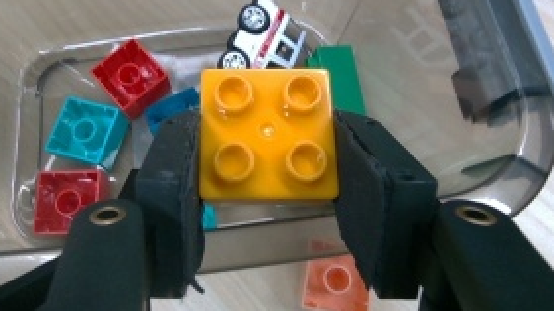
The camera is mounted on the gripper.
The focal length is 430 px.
Operator: From the camera's view, would pushing the teal brick at 87,128 on its right side make it slide toward the yellow brick at 267,134?
Robot: no
Operator: Would a small pan to the right move the teal brick at 87,128 closer to the edge of the picture?
Robot: yes
Operator: If your eyes travel down the frame, which of the teal brick at 87,128 or the orange brick at 336,284 is the final one they meet?
Robot: the orange brick
